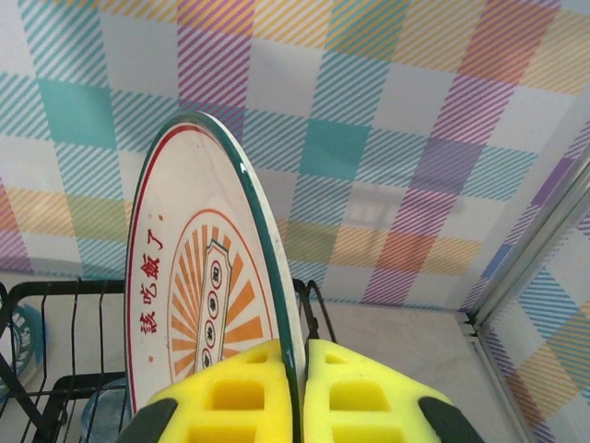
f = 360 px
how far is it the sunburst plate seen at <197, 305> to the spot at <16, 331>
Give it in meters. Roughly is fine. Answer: roughly 0.50 meters
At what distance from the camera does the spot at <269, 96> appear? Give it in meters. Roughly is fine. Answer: roughly 0.47 meters
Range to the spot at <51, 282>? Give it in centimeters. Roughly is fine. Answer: roughly 32 centimeters
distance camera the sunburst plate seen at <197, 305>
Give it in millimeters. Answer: roughly 183 millimeters
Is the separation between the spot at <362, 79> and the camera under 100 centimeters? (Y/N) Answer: Y
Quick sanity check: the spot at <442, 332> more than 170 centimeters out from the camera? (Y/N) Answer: N
